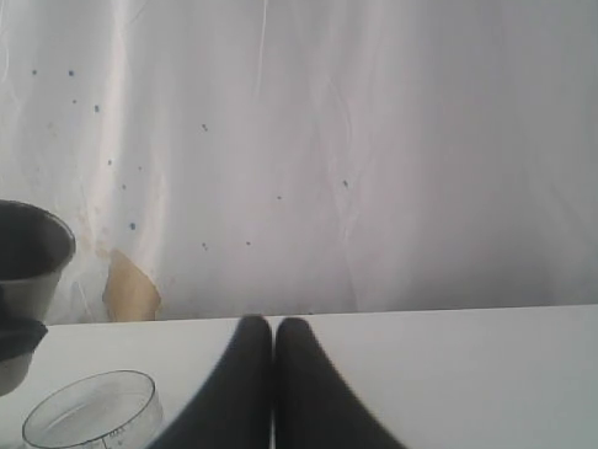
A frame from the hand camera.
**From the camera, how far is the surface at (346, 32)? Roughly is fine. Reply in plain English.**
78 cm, roughly.

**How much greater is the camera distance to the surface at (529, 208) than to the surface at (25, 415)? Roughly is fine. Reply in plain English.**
11 cm more distance.

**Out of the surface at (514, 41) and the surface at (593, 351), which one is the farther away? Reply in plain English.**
The surface at (514, 41), I'd say.

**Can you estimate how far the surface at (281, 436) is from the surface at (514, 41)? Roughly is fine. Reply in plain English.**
They're about 74 cm apart.

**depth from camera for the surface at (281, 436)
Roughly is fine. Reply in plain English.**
It's roughly 10 cm from the lens.

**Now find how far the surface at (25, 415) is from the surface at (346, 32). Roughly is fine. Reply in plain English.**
About 60 cm, straight-line.

